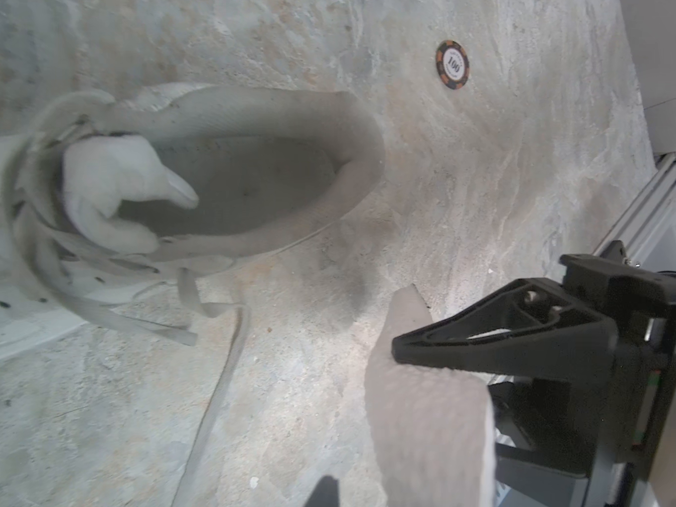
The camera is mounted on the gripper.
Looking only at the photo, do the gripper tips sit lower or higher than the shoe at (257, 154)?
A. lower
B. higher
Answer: A. lower
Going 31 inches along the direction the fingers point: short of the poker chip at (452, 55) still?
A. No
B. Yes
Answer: A. No
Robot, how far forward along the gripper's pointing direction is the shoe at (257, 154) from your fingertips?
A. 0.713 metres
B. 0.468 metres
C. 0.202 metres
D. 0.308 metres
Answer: C. 0.202 metres
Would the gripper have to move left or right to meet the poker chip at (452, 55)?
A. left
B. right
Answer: B. right
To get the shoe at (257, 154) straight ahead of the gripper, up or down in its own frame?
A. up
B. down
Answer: A. up
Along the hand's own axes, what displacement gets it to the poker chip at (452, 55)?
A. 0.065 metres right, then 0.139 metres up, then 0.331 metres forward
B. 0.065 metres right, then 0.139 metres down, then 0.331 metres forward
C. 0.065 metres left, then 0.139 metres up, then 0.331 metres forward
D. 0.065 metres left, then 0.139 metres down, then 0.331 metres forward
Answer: A. 0.065 metres right, then 0.139 metres up, then 0.331 metres forward
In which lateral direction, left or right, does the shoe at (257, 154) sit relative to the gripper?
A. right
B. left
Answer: B. left
